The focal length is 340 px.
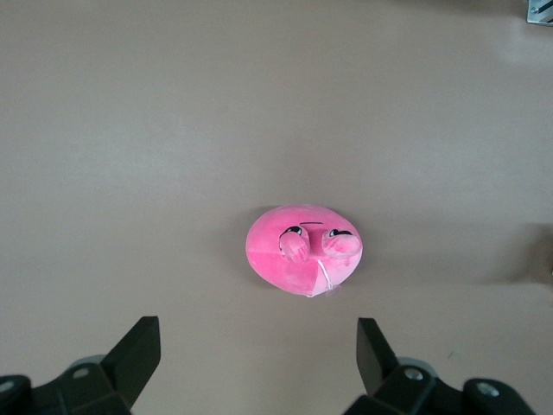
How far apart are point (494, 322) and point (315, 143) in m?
0.510

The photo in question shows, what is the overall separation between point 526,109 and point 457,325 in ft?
1.447

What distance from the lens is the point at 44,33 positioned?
587 millimetres

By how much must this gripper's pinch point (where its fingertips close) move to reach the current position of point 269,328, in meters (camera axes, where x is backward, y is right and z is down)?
(-0.485, -0.009, 0.166)

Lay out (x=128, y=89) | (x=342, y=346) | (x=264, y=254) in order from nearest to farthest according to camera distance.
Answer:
(x=264, y=254), (x=128, y=89), (x=342, y=346)

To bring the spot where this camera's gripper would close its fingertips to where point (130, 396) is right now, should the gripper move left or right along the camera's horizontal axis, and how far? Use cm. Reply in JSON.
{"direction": "left", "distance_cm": 4.3}

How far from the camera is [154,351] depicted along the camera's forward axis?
0.147 meters

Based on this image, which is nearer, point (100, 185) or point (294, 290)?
point (294, 290)

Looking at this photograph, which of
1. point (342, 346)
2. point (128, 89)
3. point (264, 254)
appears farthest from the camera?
point (342, 346)

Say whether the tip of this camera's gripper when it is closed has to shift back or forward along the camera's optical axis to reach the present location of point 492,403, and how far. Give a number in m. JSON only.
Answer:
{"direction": "back", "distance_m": 0.074}

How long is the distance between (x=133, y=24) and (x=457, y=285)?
0.782 meters

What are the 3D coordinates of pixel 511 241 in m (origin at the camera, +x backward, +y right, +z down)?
(-0.657, 0.459, 0.060)

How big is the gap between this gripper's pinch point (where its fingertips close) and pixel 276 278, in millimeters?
373

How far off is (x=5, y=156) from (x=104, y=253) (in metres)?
0.246

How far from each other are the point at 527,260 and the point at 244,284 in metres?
0.564

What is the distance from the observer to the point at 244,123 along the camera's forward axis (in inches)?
24.20

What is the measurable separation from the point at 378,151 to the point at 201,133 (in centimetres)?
33.1

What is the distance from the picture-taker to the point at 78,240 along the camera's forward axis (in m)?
0.619

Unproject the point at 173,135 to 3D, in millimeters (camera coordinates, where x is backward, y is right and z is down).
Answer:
(-611, -194, -139)

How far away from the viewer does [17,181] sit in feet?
1.986

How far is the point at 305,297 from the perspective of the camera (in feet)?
2.126

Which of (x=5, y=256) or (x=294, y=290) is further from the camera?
(x=5, y=256)

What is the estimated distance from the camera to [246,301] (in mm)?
643

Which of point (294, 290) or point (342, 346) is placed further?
point (342, 346)

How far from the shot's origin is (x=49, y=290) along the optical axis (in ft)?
2.047

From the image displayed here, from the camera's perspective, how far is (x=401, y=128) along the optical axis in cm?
62.8

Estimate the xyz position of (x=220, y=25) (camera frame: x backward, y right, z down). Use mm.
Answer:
(-599, -105, -334)
